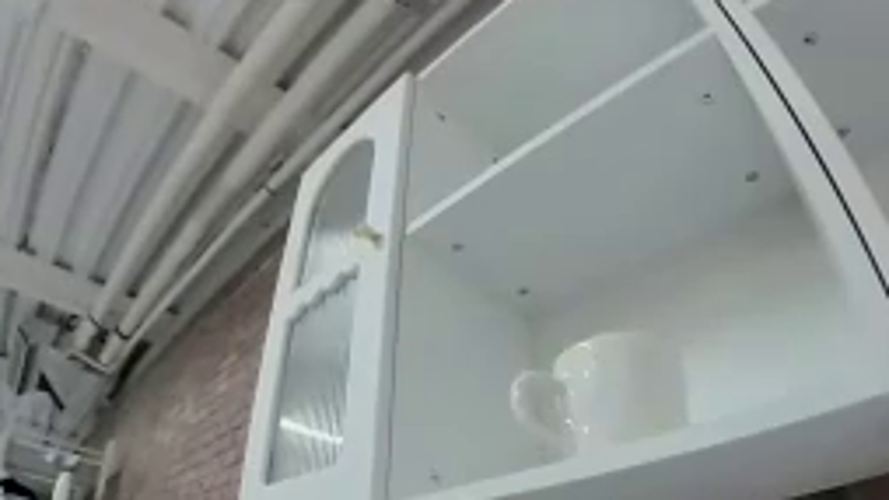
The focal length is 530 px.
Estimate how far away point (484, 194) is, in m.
0.554
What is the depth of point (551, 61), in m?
0.723
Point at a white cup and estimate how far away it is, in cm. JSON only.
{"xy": [617, 386], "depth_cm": 35.7}
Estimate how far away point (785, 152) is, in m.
0.306
